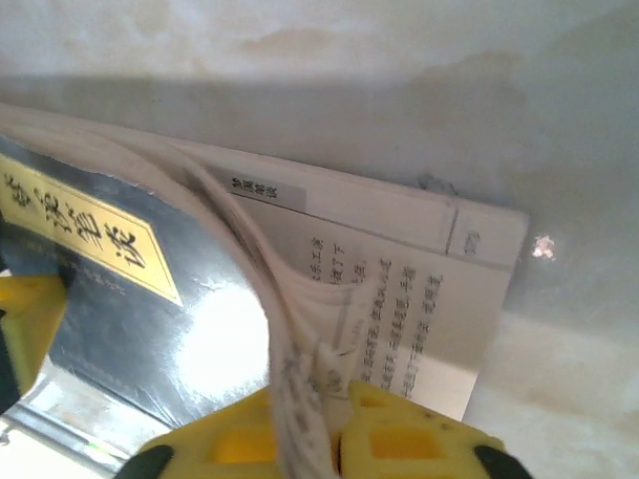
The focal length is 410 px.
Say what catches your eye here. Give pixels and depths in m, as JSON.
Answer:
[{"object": "printed page", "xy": [407, 305], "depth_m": 0.106}]

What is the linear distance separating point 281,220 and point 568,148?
0.067m

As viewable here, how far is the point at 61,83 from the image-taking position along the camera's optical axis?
120 millimetres

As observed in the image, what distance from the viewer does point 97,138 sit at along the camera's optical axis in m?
0.118

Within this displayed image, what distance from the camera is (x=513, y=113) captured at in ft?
0.259

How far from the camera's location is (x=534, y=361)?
104mm

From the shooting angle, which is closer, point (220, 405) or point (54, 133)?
point (54, 133)

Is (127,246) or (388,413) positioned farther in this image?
(127,246)

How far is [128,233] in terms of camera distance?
0.125 metres

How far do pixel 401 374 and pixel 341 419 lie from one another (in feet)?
0.163

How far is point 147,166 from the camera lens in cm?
11.2

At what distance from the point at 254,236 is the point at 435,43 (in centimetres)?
6.0

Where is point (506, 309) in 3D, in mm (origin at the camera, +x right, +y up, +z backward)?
(46, -17, -100)

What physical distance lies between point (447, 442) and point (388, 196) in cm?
5.3

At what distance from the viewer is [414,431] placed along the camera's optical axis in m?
0.069

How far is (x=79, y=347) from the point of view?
0.601 ft

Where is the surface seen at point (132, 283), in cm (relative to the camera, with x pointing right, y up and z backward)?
(-6.3, -1.5, -13.8)

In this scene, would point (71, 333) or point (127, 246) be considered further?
point (71, 333)
